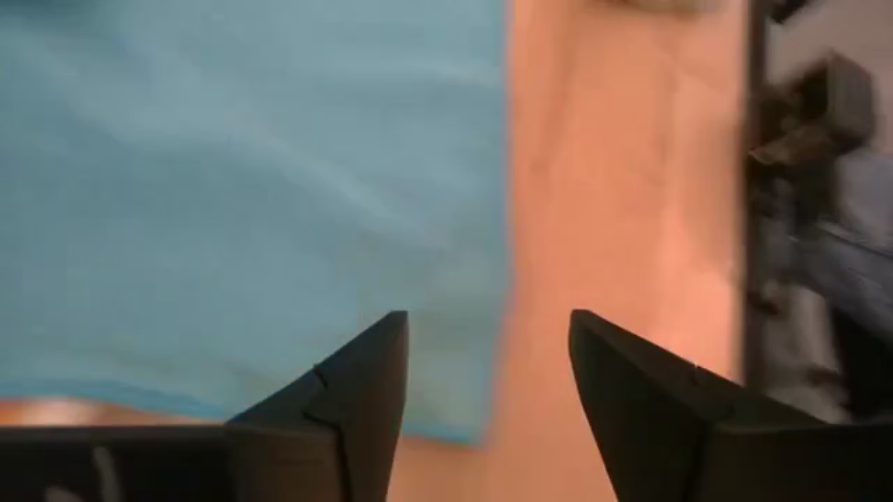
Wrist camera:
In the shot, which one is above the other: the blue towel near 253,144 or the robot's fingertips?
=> In the shot, the blue towel near 253,144 is above the robot's fingertips.
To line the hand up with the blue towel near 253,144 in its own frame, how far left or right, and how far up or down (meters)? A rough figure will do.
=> Move the gripper 0.09 meters to the left and 0.04 meters up.
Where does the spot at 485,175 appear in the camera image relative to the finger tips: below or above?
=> The spot at 485,175 appears above the finger tips in the camera image.
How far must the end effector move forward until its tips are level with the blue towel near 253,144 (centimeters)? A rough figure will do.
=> Around 9 centimeters to go.
